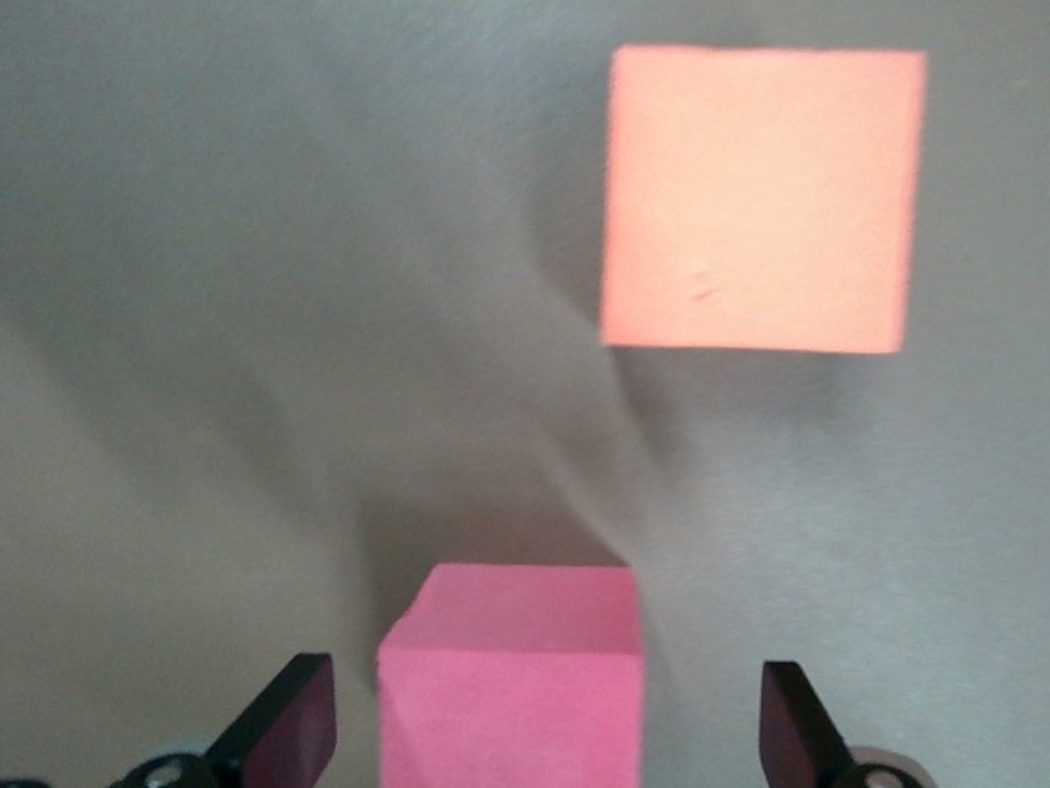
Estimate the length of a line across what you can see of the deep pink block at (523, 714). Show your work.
Actual size ≈ 5.5 cm
Edges: (381, 714), (642, 714)
Apparent size = 642 − 381 = 261 px
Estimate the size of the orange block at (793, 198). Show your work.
Actual size ≈ 6.1 cm
Edges: (608, 192), (911, 203)
Apparent size = √((911 − 608)² + (203 − 192)²) = 303 px
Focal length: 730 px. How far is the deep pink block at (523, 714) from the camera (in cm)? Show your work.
Depth = focal length × actual size ÷ apparent size = 730 × 5.5 ÷ 261 = 15.4 cm
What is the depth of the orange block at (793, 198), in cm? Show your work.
Depth = focal length × actual size ÷ apparent size = 730 × 6.1 ÷ 303 = 14.7 cm
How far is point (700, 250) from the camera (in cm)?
14.7
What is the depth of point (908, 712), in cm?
22.5
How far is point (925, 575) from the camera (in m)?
0.22
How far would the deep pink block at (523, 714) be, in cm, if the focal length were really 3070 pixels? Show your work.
Depth = focal length × actual size ÷ apparent size = 3070 × 5.5 ÷ 261 = 64.7 cm
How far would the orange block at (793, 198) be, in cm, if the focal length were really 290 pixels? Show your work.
Depth = focal length × actual size ÷ apparent size = 290 × 6.1 ÷ 303 = 5.8 cm
